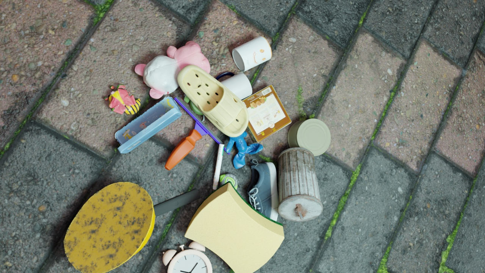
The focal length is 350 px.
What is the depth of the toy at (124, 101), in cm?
103.1
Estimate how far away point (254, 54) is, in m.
1.09
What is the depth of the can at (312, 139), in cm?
117.4
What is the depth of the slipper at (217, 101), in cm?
101.5
